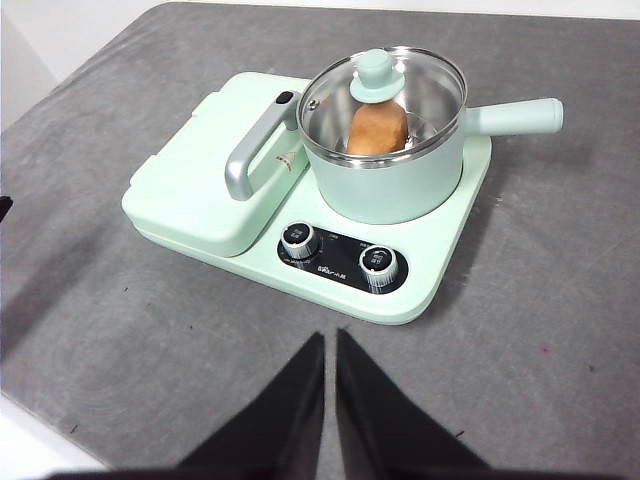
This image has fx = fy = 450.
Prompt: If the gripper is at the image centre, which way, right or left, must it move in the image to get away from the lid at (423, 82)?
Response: left

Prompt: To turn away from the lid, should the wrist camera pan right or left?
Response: left

